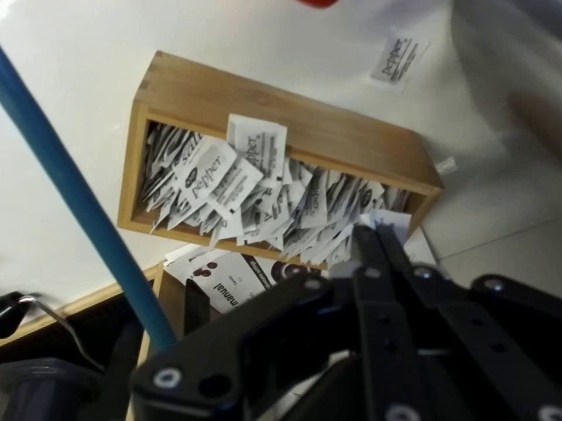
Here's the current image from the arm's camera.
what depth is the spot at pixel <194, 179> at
Approx. 229 millimetres
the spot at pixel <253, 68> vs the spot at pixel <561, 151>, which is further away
The spot at pixel <253, 68>
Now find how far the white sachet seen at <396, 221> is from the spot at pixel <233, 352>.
Approx. 96 millimetres
